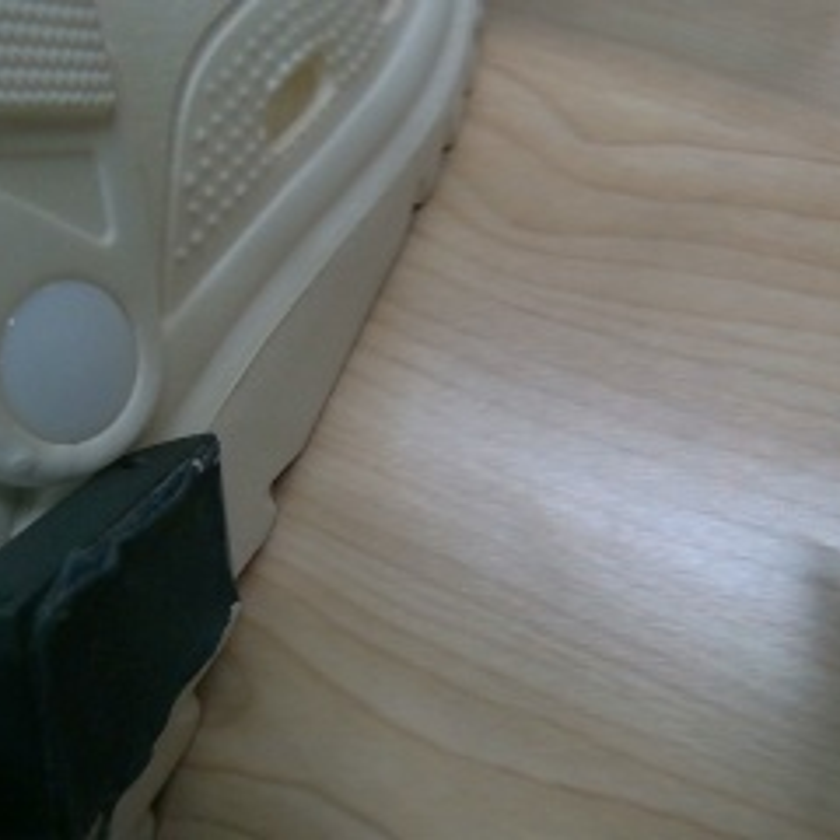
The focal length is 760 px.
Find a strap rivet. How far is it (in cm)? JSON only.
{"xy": [68, 362], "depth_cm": 6.7}
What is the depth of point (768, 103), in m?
0.151
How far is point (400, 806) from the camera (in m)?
0.105
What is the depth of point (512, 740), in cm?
10.7
